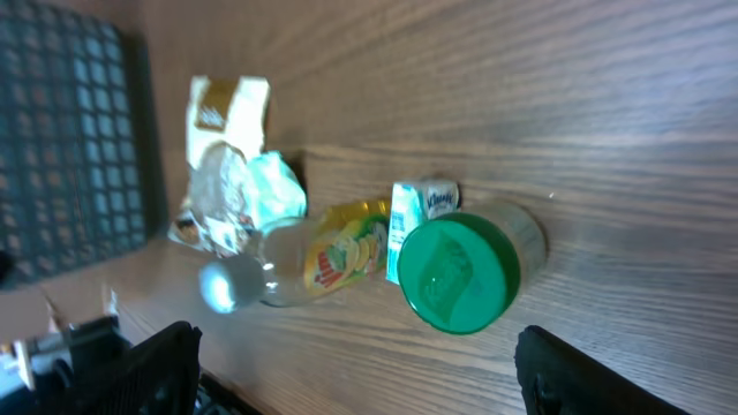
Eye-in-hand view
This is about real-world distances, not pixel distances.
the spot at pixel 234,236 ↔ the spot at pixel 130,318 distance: 557mm
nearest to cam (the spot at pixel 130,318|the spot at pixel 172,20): The spot at pixel 172,20
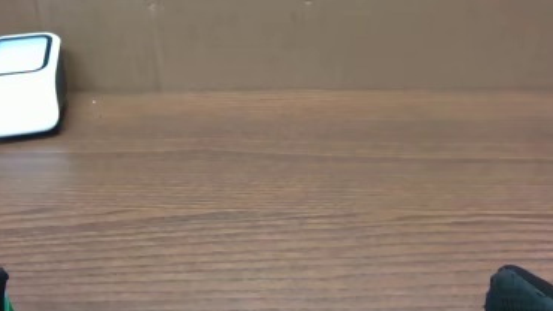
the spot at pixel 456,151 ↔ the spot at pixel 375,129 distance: 85mm
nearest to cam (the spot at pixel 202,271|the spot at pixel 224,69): The spot at pixel 202,271
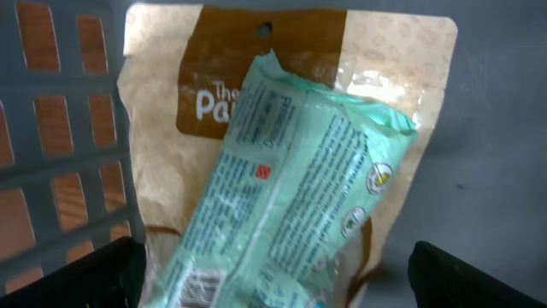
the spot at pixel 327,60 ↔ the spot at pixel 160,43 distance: 82mm
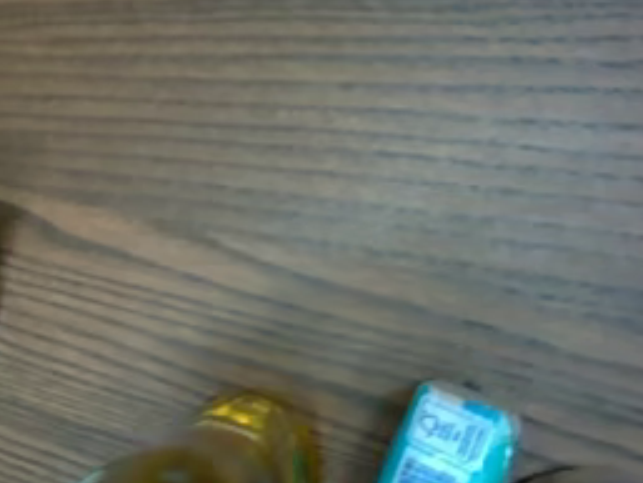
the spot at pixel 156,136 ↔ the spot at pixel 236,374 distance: 85mm
